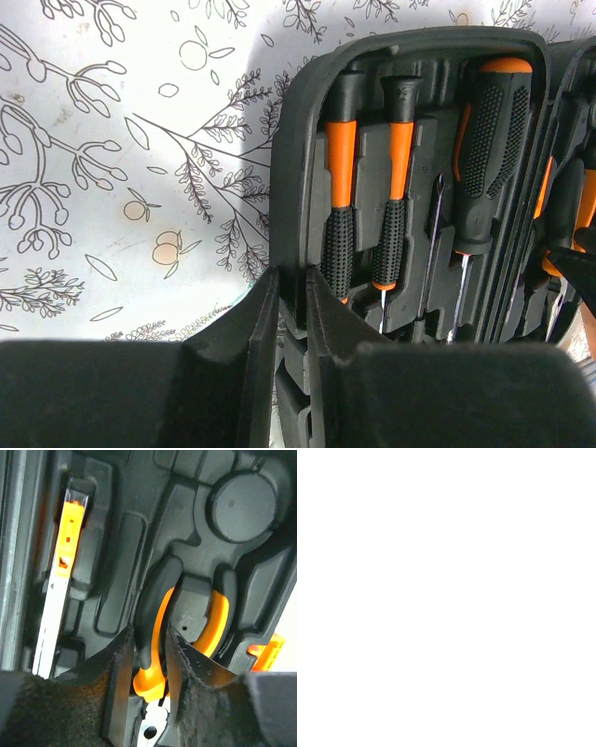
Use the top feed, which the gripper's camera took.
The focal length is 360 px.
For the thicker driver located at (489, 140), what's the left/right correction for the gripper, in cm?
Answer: 9.1 right
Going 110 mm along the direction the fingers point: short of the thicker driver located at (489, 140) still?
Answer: no
